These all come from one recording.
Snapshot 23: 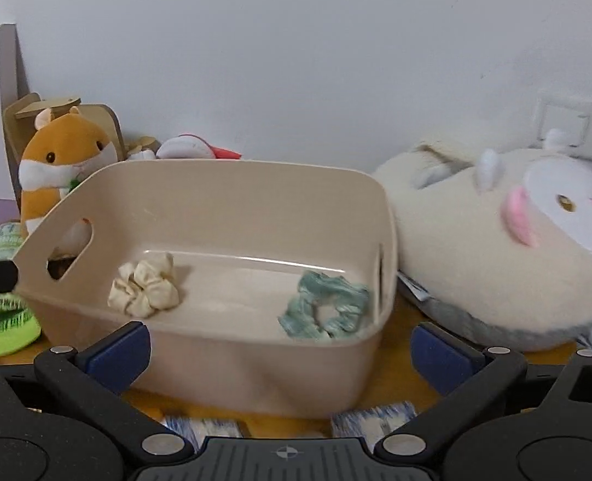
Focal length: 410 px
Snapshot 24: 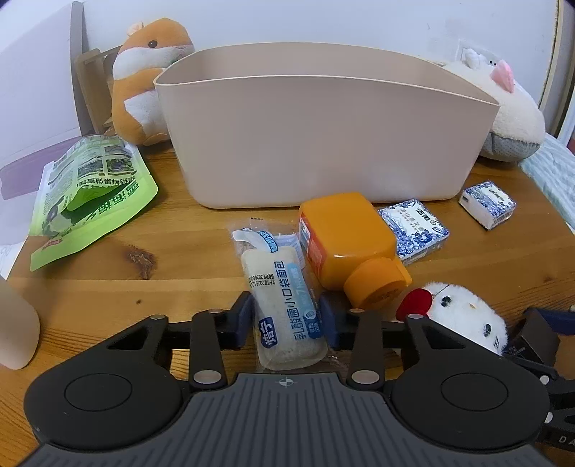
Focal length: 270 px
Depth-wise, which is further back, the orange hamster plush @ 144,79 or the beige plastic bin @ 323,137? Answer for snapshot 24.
The orange hamster plush.
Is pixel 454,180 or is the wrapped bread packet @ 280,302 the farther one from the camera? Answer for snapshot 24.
Pixel 454,180.
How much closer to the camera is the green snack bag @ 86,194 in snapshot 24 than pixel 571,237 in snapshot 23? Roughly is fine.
6cm.
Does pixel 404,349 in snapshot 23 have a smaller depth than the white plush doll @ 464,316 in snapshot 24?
Nope.
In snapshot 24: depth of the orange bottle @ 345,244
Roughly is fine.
16cm.
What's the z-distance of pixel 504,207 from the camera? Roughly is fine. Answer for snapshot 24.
21cm.
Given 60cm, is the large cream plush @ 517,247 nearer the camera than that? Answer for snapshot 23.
Yep.
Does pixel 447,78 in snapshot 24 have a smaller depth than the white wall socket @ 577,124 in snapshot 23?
Yep.
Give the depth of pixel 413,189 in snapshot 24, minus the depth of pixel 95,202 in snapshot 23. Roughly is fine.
-17cm.
